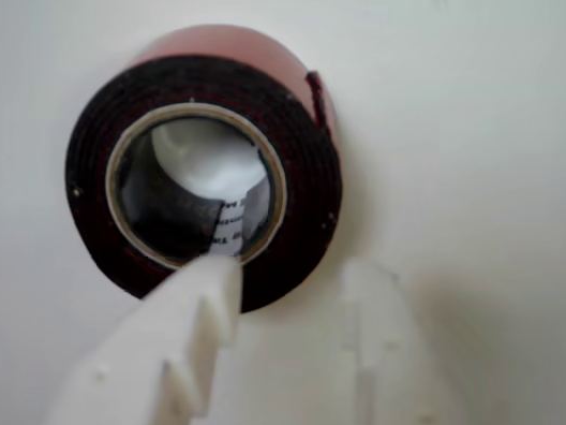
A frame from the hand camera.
Query: Where in the image do you see a red roll, and how far from the camera (in centimeters)?
Result: (211,76), 9.6 centimeters
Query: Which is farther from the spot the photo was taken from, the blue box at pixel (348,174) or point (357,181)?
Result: I'd need a view that shows the blue box, and this one doesn't.
